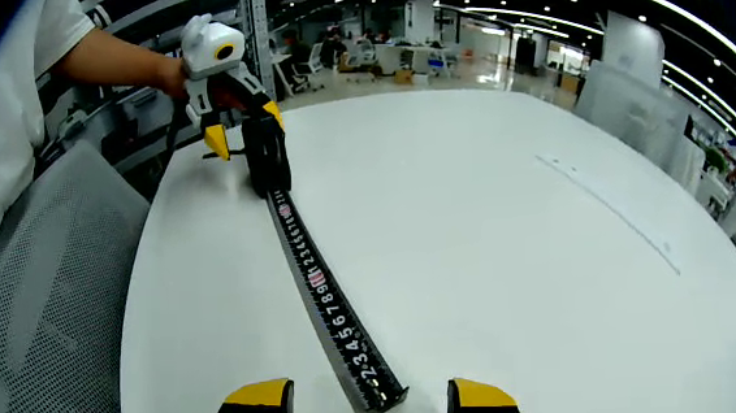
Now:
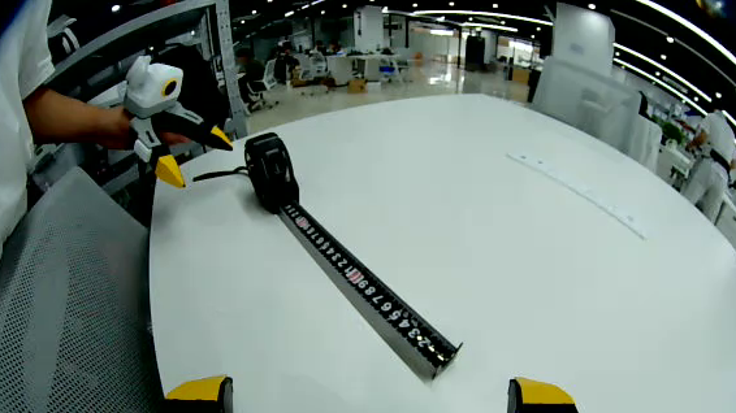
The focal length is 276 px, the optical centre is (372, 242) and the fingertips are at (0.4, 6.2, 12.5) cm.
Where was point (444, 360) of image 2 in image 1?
[385, 400]
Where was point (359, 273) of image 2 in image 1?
[322, 275]
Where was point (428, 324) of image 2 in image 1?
[378, 351]
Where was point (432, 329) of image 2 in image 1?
[381, 359]
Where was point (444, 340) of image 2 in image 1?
[391, 376]
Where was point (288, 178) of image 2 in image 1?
[279, 161]
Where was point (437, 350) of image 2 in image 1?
[381, 385]
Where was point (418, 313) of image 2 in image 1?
[369, 336]
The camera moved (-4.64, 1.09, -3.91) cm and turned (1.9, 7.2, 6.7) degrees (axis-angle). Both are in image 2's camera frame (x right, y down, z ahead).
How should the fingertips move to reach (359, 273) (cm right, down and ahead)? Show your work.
Match in image 1: (322, 275)
Lens distortion: small
Without the rotation = (322, 275) rotated by (-1.9, -7.2, -6.7) degrees = (290, 293)
Shift in x = 290 - 359 = -69 px
Pixels from centre = 290 - 372 = -82 px
Depth = (focal length × move right - pixels from centre × move ahead) / shift = (276 × (-4.64) - (-82) × (-3.91)) / (-69) = (-1280.64 - 320.62) / (-69) = -1601.26 / (-69) = 23.2 cm
Right of the camera = (x - centre x) × depth / focal length = (359 - 372) × 23.2 / 276 = -1.1 cm
Down from the camera = (y - centre y) × depth / focal length = (273 - 242) × 23.2 / 276 = 2.6 cm
Offset = (right, down, depth) - fingertips = (-1.1, 2.6, 23.2) - (0.4, 6.2, 12.5) = (-1.5, -3.6, 10.7) cm
Is that point where the fingertips would close? no
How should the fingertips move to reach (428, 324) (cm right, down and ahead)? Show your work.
Match in image 1: (378, 351)
Lens distortion: small
Without the rotation = (378, 351) rotated by (-1.9, -7.2, -6.7) degrees = (357, 363)
Shift in x = 357 - 428 = -71 px
Pixels from centre = 357 - 372 = -15 px
Depth = (focal length × move right - pixels from centre × move ahead) / shift = (276 × (-4.64) - (-15) × (-3.91)) / (-71) = (-1280.64 - 58.65) / (-71) = -1339.29 / (-71) = 18.9 cm
Right of the camera ≈ 4.0 cm
Down from the camera ≈ 5.9 cm
Offset = (right, down, depth) - fingertips = (4.0, 5.9, 18.9) - (0.4, 6.2, 12.5) = (3.6, -0.3, 6.4) cm
Is that point where the fingertips would close? no
